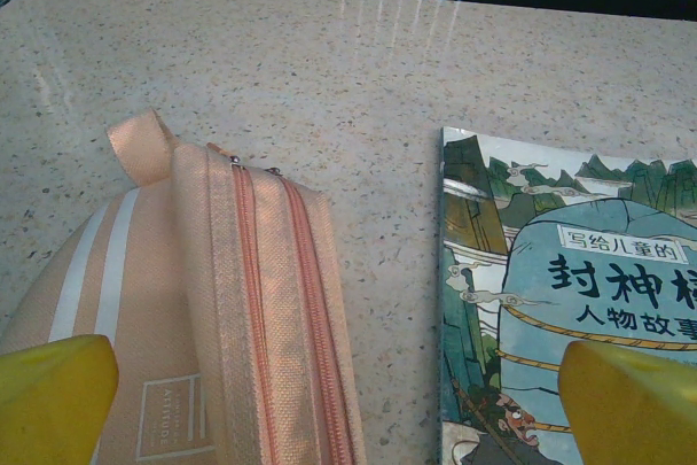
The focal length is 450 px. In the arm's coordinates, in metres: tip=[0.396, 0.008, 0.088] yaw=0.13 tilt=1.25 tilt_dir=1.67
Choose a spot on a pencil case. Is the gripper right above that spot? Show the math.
Pencil case: pixel (227, 304)
Where the gripper would land: (325, 428)
Offset right in the image ≈ -0.030 m
Offset up in the image ≈ 0.030 m
Image right, in the arm's axes = (cos(yaw), sin(yaw)) = (cos(0.13), sin(0.13)) = (0.992, 0.130)
Image up, in the arm's axes = (-sin(yaw), cos(yaw)) = (-0.130, 0.992)
Move = offset right × image right + offset up × image up = -0.030 × (0.992, 0.130) + 0.030 × (-0.130, 0.992) = (-0.034, 0.026) m
Goal = tip + move = (0.396, 0.008) + (-0.034, 0.026) = (0.362, 0.034) m
Distance to move = √((-0.034)² + 0.026²) = 0.043 m
Lined up (within 0.02 m)? 0.043 ≥ 0.02, so no
